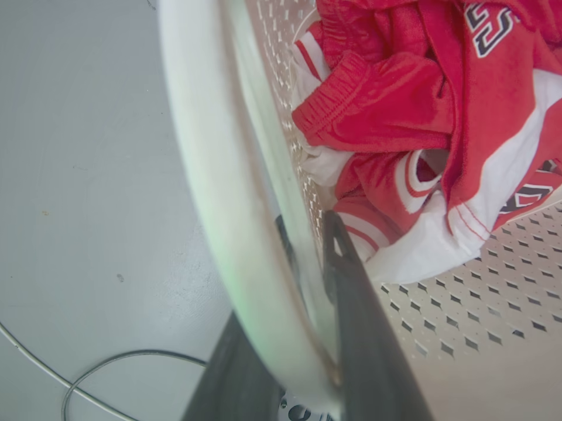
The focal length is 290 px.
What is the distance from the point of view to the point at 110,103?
0.438 metres

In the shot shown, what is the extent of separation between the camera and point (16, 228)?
48.0 cm

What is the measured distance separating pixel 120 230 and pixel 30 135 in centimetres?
19.2

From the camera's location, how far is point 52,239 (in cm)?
47.9

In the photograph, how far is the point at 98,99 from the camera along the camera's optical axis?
1.437 feet

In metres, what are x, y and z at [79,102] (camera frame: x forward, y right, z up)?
(0.440, -0.293, 0.158)

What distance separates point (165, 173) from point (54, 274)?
24.2 cm

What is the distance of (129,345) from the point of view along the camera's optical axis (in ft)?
1.478

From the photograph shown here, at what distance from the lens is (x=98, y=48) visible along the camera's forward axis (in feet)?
1.389

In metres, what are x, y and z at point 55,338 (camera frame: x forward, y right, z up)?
(0.479, -0.349, -0.200)

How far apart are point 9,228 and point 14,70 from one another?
0.782ft

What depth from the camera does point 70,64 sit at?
43.0 cm

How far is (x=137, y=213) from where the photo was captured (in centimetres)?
46.1

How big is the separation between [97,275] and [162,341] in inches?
5.78

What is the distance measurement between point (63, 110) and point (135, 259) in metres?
0.242

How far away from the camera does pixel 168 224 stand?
0.444 meters

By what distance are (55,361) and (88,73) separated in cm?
44.1

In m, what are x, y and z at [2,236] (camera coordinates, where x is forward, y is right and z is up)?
(0.483, -0.435, -0.041)
